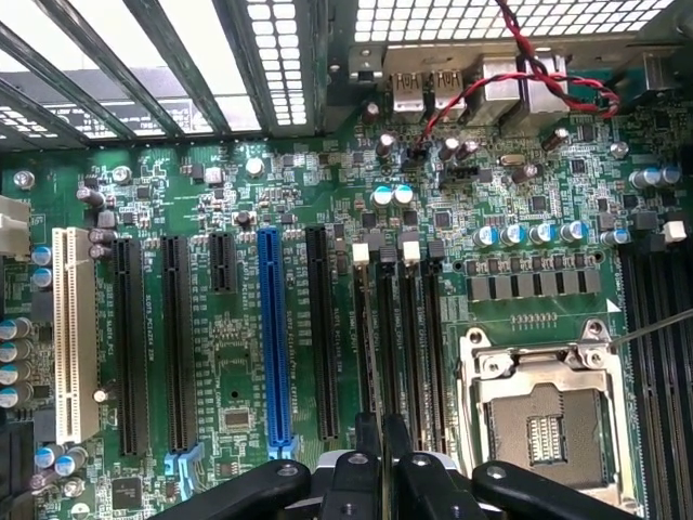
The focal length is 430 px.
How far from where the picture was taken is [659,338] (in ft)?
0.628

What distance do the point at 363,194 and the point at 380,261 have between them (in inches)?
1.42

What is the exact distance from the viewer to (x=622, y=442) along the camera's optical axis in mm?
189

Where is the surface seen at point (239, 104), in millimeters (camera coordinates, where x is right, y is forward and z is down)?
(-40, 162, -61)

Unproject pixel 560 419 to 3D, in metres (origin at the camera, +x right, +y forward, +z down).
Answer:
(0.096, 0.188, 0.069)

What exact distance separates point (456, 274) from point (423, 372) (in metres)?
0.046

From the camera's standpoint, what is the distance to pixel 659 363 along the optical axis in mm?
193

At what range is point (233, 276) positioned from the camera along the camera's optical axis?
0.605ft

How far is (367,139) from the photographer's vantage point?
19.5 cm

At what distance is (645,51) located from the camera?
176 millimetres

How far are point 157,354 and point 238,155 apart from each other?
0.094 meters

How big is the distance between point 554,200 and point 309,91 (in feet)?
0.406

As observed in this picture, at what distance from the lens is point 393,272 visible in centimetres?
18.1

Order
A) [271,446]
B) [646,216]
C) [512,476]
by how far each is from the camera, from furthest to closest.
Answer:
1. [646,216]
2. [271,446]
3. [512,476]

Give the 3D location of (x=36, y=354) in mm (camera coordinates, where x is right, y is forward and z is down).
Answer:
(-132, 180, 38)

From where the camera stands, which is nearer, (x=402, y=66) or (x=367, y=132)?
(x=402, y=66)

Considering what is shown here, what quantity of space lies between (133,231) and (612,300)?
21.9 cm

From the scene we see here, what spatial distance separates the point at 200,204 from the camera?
18.9 centimetres

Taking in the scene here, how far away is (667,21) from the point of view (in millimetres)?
158

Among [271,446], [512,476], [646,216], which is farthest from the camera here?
[646,216]

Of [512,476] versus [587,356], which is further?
[587,356]

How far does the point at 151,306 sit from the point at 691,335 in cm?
24.4
